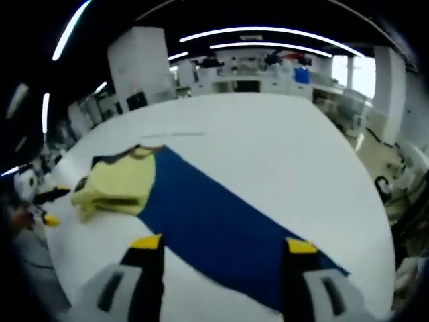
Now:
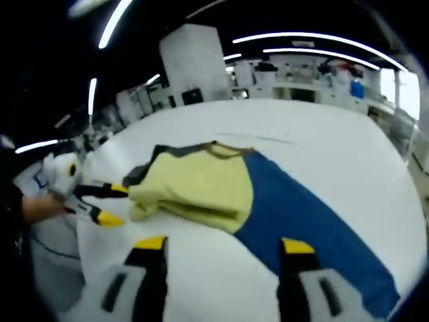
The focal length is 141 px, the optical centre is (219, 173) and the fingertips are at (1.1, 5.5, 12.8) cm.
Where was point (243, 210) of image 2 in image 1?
[144, 196]
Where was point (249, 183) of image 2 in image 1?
[153, 175]
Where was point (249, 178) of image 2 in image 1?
[154, 171]
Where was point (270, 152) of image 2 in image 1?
[179, 146]
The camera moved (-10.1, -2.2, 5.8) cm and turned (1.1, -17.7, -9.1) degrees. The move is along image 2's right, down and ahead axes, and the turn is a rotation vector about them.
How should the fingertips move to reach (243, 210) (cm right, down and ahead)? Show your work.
Same point in image 1: (144, 196)
Lens distortion: too large to triangulate
Depth ≈ 19.9 cm
Right of the camera ≈ 3.5 cm
Down from the camera ≈ 5.4 cm
Offset = (right, down, depth) - fingertips = (3.5, 5.4, 19.9) - (1.1, 5.5, 12.8) = (2.4, -0.1, 7.1) cm
Between the fingers? no
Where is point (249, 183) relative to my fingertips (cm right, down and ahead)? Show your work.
Same point in image 1: (153, 175)
Lens distortion: too large to triangulate
Depth ≈ 24.4 cm
Right of the camera = (x - centre x) × depth / focal length = (249 - 219) × 24.4 / 141 = 5.2 cm
Down from the camera = (y - centre y) × depth / focal length = (183 - 173) × 24.4 / 141 = 1.7 cm
Offset = (right, down, depth) - fingertips = (5.2, 1.7, 24.4) - (1.1, 5.5, 12.8) = (4.1, -3.8, 11.6) cm
Between the fingers? no
